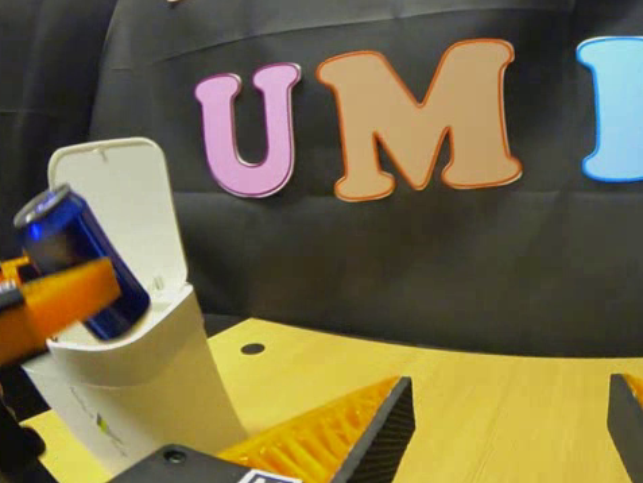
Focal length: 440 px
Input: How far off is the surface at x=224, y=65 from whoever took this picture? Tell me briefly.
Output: Roughly 926 millimeters.
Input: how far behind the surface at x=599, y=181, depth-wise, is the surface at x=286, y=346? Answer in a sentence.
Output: My estimate is 279 millimeters.
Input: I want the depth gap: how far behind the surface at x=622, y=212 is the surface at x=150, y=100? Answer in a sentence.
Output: The surface at x=150, y=100 sits 441 millimeters further back.
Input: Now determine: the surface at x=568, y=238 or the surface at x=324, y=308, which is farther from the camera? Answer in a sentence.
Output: The surface at x=324, y=308 is more distant.
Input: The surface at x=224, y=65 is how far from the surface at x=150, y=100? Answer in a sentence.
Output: It's about 268 millimeters.
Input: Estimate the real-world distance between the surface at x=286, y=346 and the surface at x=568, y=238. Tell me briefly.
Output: Estimated: 603 millimeters.
